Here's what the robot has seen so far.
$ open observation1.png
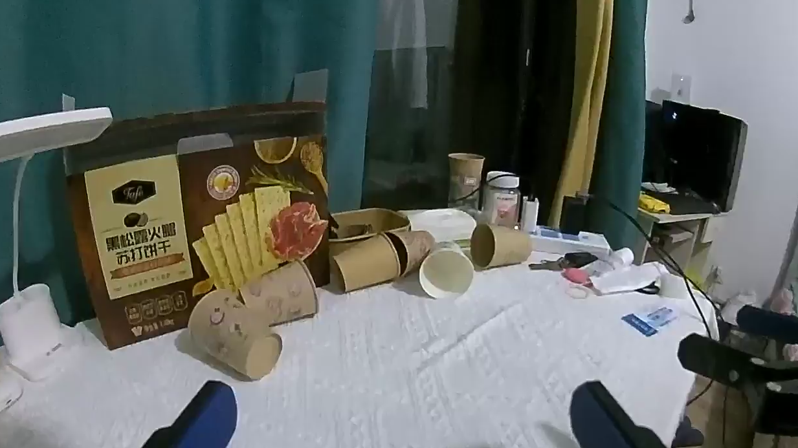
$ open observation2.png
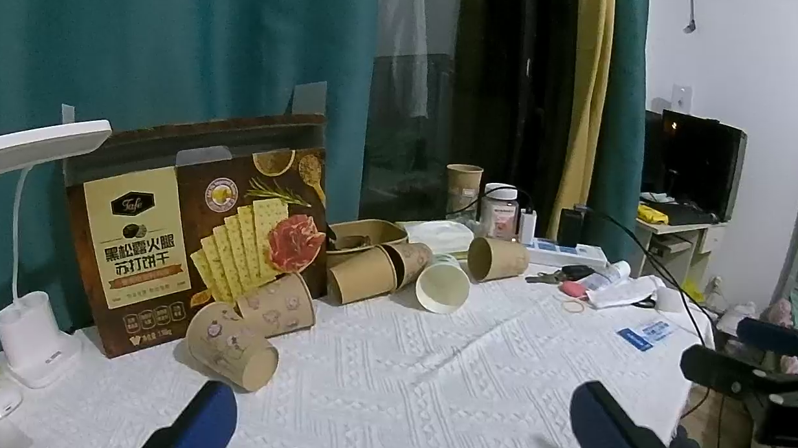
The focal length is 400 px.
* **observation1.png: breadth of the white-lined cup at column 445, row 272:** 8cm.
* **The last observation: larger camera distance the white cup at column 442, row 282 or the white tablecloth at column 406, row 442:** The white cup.
